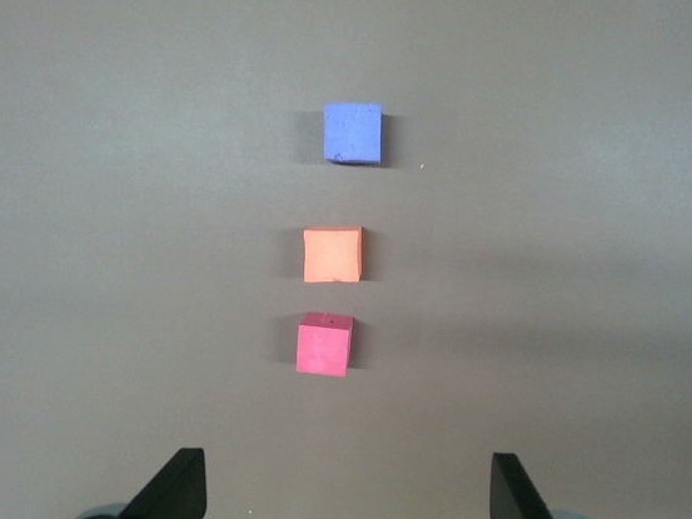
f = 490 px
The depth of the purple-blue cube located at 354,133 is 52.4 centimetres.
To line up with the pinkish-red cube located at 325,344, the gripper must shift left.
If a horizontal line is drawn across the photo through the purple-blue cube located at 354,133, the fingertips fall below it.
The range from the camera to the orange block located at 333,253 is 55.3 centimetres.
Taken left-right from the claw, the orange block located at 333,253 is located 4.3 centimetres left.
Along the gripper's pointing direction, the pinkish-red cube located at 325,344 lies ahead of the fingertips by 41.0 centimetres.
